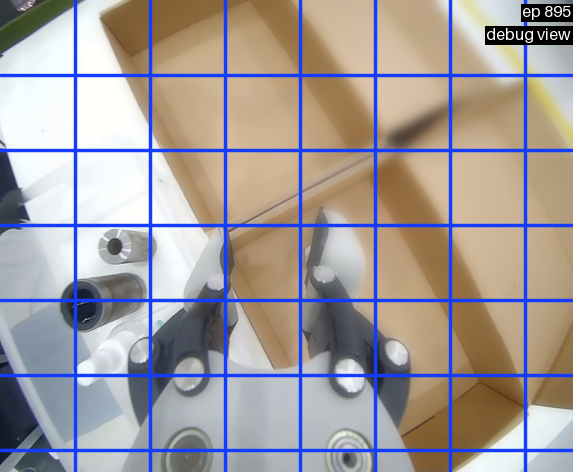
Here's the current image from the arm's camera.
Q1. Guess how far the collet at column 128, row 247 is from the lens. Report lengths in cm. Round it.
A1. Around 22 centimetres.

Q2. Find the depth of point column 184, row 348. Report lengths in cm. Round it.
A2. Around 6 centimetres.

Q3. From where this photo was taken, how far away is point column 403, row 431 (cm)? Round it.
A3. Around 24 centimetres.

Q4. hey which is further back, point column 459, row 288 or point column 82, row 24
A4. Point column 82, row 24.

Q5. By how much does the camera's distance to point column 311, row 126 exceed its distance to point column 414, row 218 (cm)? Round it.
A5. Around 5 centimetres.

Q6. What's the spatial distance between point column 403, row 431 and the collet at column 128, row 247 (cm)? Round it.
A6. Around 39 centimetres.

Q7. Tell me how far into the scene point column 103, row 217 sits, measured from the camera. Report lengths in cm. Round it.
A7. Around 27 centimetres.

